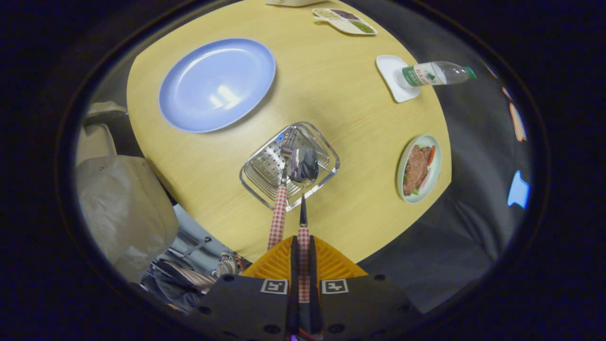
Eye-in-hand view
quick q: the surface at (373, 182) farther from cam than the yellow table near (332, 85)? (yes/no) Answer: yes
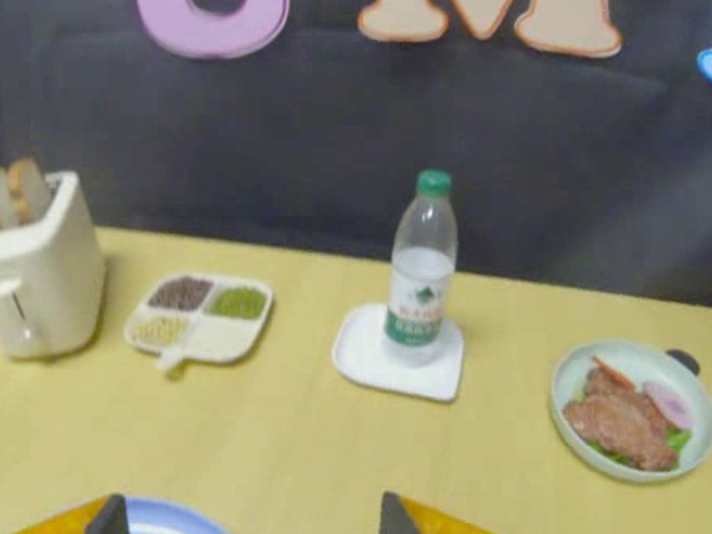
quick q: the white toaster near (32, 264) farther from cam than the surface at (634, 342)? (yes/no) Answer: no
